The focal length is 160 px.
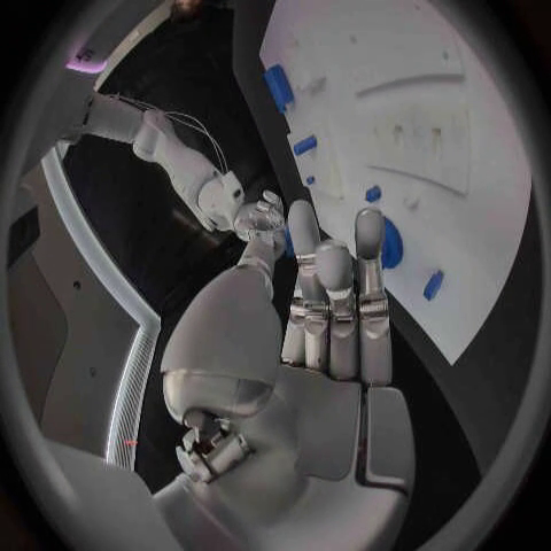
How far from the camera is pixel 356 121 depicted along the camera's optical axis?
4.87 inches

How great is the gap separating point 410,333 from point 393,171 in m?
0.20

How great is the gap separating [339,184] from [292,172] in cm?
24.9

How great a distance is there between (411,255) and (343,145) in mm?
137

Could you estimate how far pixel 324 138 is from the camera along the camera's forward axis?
18.7cm

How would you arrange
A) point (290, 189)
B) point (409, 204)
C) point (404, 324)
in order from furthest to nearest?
point (290, 189), point (404, 324), point (409, 204)

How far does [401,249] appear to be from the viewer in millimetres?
150

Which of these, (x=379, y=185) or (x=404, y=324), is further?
(x=404, y=324)

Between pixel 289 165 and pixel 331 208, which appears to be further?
pixel 289 165

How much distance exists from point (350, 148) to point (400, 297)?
0.600 ft

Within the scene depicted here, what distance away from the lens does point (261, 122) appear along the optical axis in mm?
432

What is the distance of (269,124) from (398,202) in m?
0.42

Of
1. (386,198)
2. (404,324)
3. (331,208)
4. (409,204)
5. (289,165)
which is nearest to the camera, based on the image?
(409,204)

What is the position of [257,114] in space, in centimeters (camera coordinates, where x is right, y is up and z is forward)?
(-6.9, 43.4, 41.4)

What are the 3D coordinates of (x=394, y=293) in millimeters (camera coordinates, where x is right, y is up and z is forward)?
(182, -22, 204)

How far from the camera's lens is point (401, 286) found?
180mm

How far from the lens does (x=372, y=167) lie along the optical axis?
0.14 meters

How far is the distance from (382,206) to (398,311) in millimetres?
148

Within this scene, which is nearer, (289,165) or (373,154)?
(373,154)

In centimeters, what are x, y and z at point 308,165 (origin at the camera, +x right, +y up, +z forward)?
(5.8, 17.1, 27.1)

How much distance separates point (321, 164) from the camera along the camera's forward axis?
0.749 ft

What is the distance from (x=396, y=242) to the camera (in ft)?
0.49

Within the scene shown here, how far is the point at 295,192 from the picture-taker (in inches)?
19.02
